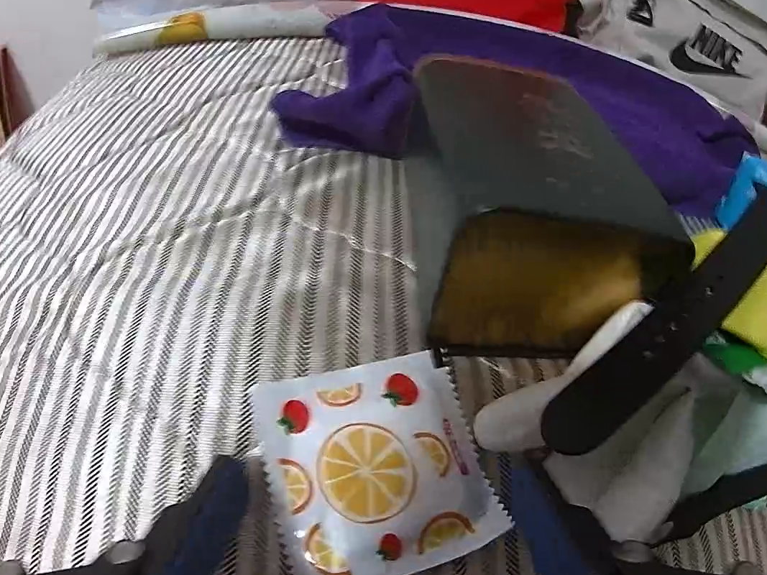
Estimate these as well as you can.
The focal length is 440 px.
The fruit-print sachet width in centimetres? Just the number. -> 6.1
How far are the striped mattress at pixel [143, 259] and the purple towel at pixel [682, 138] from each other in centimetres? Just the number. -> 43.1
I'm trying to figure out if the fruit-print sachet or the purple towel is closer to the camera. Which? -> fruit-print sachet
